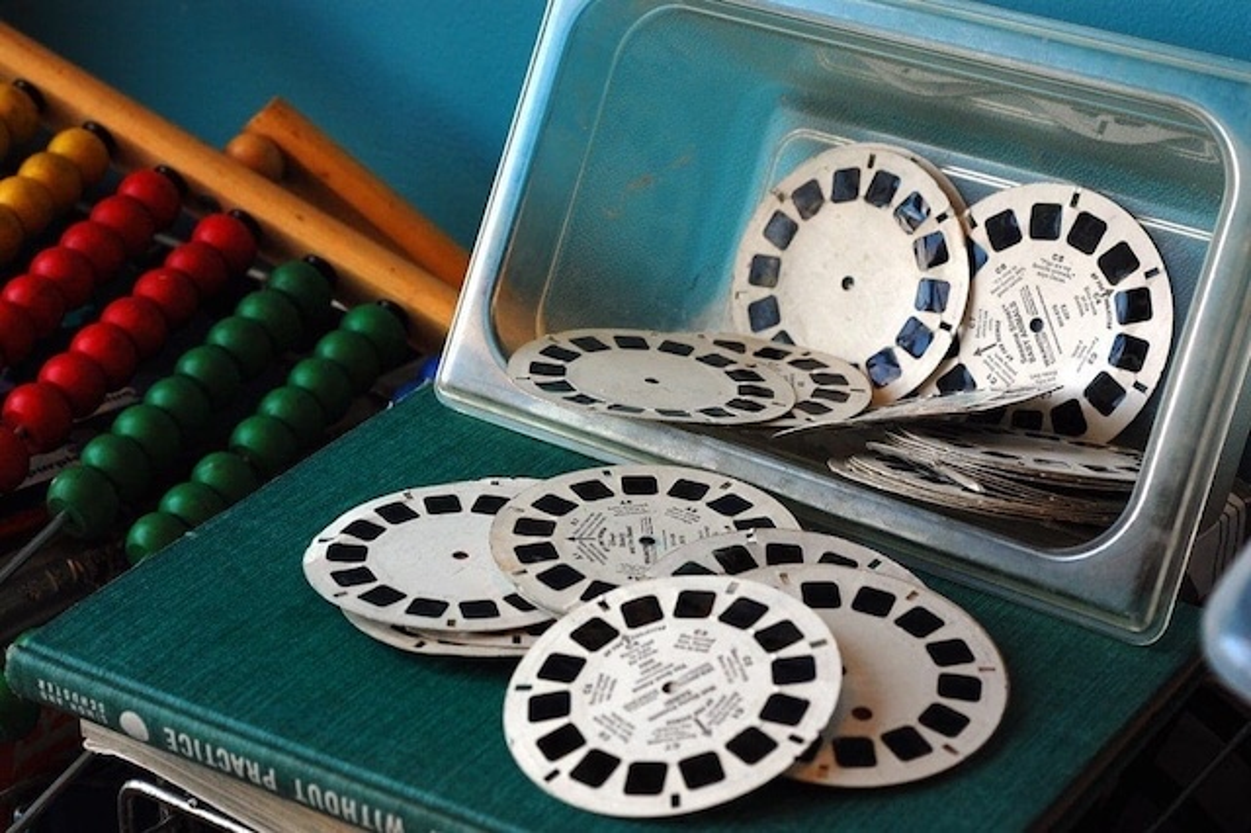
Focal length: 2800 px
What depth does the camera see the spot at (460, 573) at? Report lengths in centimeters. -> Roughly 79.9 centimeters from the viewpoint.
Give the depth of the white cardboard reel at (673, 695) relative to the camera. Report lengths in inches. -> Looks like 29.0 inches.
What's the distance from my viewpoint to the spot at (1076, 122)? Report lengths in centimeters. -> 84.7 centimeters, roughly.
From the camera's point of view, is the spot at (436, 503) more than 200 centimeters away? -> no
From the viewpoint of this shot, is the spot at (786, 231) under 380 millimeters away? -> no
